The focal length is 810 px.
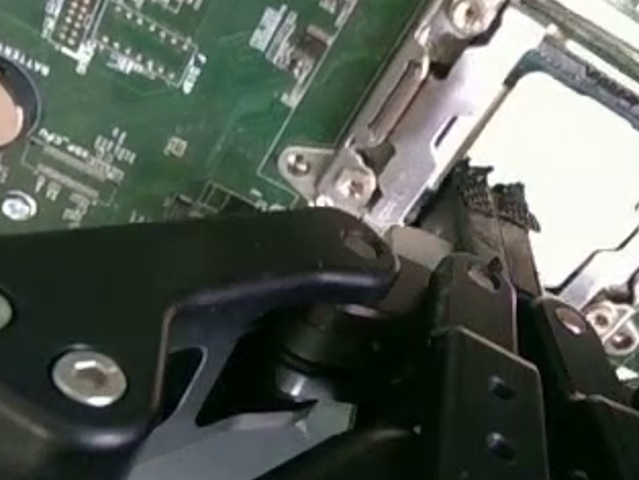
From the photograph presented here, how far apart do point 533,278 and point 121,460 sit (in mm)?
82

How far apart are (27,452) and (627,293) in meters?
0.15

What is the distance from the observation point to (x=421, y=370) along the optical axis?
0.318 feet

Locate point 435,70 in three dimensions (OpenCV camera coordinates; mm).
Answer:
(24, -35, 165)

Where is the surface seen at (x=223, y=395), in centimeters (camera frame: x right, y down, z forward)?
(-1.2, 2.0, 10.6)

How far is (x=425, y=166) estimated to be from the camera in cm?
17.5

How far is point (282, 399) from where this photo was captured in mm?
108

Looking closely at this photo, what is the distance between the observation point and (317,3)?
16.7 cm

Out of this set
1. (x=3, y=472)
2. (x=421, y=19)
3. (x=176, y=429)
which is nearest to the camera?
(x=3, y=472)

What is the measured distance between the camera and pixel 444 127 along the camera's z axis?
16.9cm

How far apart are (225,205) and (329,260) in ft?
0.31

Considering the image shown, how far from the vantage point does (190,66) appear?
178 mm

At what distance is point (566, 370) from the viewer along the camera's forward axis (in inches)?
4.19

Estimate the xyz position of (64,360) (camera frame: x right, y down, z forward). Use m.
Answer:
(-0.022, 0.011, 0.073)

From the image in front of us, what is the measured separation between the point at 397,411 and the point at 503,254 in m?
0.05

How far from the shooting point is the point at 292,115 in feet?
0.59

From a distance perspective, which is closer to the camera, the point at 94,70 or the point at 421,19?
the point at 421,19

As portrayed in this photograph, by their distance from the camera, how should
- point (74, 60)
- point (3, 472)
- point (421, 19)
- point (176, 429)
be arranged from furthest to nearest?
point (74, 60)
point (421, 19)
point (176, 429)
point (3, 472)

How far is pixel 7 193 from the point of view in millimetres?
202

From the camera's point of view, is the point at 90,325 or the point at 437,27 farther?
the point at 437,27

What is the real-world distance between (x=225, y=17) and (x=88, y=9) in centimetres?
2.8

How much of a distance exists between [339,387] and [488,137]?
0.258 ft
